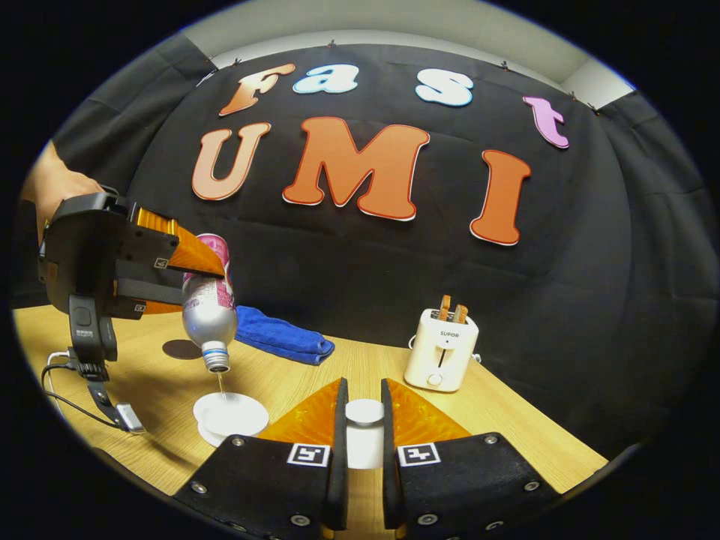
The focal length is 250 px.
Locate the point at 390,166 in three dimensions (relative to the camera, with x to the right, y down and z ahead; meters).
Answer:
(0.080, -0.312, 0.575)

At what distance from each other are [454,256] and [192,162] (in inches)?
37.64

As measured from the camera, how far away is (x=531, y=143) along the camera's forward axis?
0.491 meters

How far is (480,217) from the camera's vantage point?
54.9 cm

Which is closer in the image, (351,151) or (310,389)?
(310,389)

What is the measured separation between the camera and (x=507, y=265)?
0.552m

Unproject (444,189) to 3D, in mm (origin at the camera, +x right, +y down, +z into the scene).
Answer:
(217, -237, 560)

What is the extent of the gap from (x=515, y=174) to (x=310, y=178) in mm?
579

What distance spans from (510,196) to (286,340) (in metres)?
0.716

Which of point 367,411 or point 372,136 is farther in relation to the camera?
point 372,136

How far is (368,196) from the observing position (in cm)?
59.4

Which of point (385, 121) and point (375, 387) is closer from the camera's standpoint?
point (375, 387)

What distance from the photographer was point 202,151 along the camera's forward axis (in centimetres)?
62.8

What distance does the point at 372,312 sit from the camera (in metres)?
0.647

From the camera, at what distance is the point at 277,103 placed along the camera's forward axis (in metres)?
0.603

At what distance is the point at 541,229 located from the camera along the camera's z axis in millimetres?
515

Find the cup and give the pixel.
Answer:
(230, 414)

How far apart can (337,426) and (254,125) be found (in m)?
0.894
